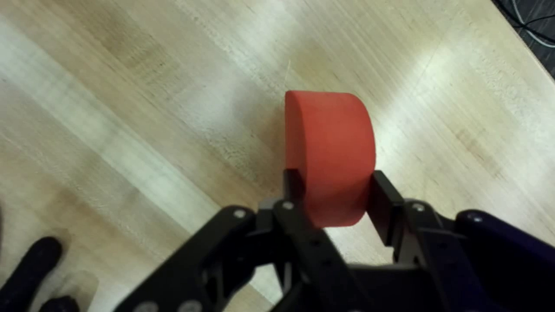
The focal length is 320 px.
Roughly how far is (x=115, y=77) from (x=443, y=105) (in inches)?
9.58

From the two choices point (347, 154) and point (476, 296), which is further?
point (347, 154)

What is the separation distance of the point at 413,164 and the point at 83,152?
9.43 inches

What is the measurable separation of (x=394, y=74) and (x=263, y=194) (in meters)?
0.136

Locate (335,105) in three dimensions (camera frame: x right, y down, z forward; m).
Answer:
(0.030, -0.027, 0.168)

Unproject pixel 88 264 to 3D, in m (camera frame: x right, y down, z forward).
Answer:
(-0.128, 0.073, 0.215)

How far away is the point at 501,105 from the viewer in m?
0.262

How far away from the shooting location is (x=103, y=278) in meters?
0.217

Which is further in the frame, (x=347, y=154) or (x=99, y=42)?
(x=99, y=42)

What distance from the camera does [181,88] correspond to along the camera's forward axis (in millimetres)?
218

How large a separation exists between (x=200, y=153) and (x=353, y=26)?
0.478 feet

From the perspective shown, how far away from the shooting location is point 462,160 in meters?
0.258

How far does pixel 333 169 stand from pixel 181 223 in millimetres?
125

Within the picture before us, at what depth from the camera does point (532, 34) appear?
1498 millimetres

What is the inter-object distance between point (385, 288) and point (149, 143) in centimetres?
18.0

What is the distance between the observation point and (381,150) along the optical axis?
0.246 m

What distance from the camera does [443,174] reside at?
0.840 feet

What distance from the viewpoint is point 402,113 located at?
24.7 cm

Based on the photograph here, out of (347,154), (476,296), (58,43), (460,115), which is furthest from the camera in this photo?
(460,115)

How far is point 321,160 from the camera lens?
15.2cm

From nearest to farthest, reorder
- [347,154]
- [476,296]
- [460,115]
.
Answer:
[476,296], [347,154], [460,115]

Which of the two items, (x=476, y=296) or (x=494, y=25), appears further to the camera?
(x=494, y=25)

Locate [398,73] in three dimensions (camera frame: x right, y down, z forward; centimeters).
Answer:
(9.3, -6.4, 24.5)
